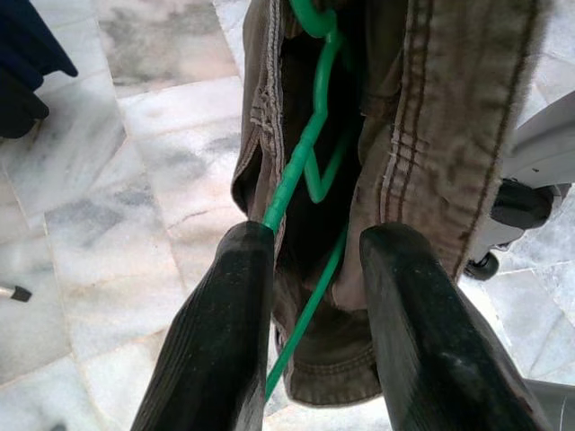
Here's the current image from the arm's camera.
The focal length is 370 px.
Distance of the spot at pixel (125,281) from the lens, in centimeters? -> 77.9 cm from the camera.
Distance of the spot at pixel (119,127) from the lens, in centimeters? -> 87.4 cm from the camera.
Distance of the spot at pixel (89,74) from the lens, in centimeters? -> 91.4 cm from the camera.
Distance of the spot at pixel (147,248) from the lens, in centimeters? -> 79.8 cm from the camera.
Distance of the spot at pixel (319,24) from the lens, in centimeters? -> 10.9 cm from the camera.
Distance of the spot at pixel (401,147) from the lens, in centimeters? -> 11.9 cm from the camera.
